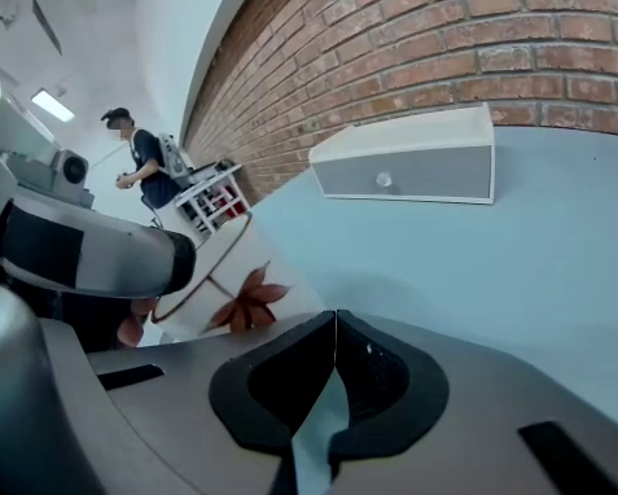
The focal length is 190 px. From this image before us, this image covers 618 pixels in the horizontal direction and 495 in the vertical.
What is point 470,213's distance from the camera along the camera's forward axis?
0.509 ft

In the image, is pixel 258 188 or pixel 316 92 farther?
pixel 258 188

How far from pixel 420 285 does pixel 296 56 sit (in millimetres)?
761

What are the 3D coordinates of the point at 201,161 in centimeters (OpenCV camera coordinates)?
(-167.1, -125.1, 265.3)

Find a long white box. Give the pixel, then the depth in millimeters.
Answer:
(404, 170), 189 millimeters

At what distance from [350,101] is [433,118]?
39.2cm

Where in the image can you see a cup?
(239, 297)

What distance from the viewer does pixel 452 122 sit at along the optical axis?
0.524 ft

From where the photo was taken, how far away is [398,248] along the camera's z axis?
17.3cm

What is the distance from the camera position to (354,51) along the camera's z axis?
353mm

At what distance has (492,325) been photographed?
8.9 cm

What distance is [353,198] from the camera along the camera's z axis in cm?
27.6

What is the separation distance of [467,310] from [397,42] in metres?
0.542

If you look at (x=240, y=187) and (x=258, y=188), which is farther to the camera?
(x=240, y=187)

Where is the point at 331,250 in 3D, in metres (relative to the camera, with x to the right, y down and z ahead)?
(0.024, 0.004, 0.215)

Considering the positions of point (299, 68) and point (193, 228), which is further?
point (193, 228)

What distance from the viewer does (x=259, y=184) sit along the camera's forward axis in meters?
1.460

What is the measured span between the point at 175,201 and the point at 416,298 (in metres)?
1.747

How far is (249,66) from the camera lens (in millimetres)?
656
